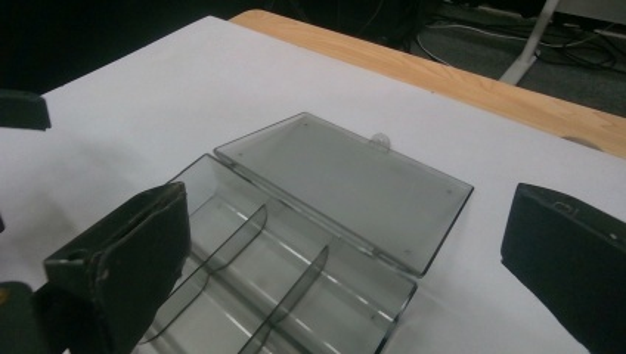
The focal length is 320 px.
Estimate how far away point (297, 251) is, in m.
0.241
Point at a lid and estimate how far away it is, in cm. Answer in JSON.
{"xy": [368, 192], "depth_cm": 27.3}
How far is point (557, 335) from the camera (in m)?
0.195
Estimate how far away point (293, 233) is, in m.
0.249
